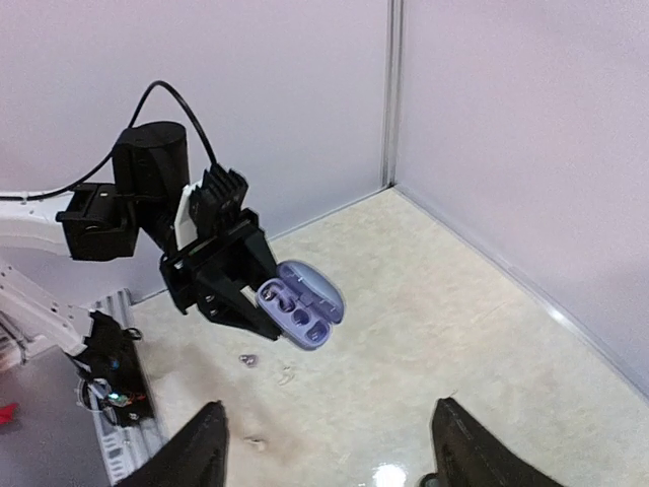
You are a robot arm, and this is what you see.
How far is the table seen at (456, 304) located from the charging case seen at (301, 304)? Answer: 46.2 centimeters
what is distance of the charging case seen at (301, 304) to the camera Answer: 25.2 centimeters
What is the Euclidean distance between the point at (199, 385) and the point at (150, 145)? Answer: 41.9 centimeters
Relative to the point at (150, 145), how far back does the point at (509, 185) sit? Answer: 35.3 centimeters
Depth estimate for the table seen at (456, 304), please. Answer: 62.2 centimeters
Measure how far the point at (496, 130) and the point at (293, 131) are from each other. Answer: 41.4 centimeters
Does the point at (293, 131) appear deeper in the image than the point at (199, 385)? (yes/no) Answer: yes
